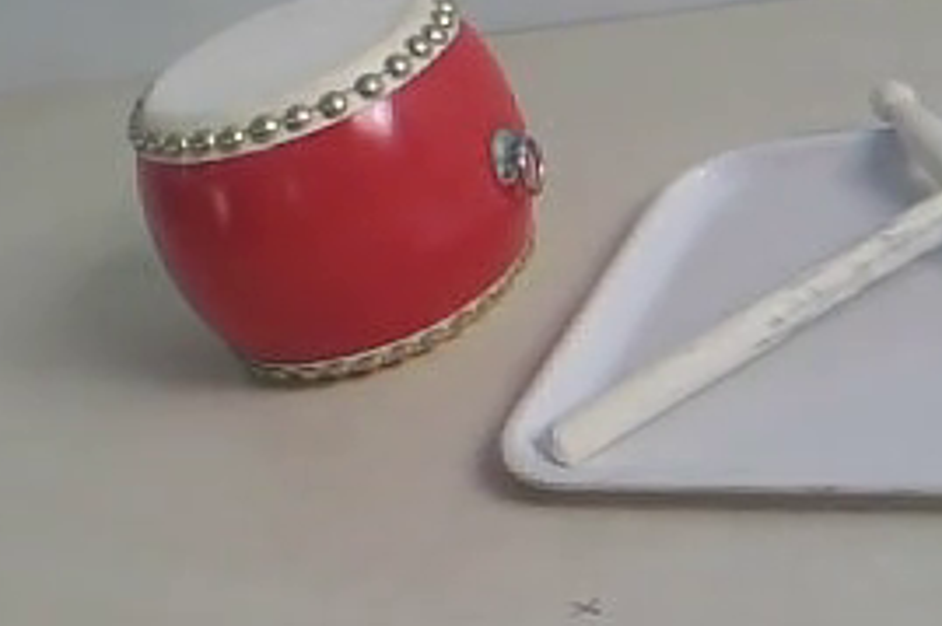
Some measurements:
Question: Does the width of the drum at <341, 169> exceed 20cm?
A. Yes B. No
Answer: B.

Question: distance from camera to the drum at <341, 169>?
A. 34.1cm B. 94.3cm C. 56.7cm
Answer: C.

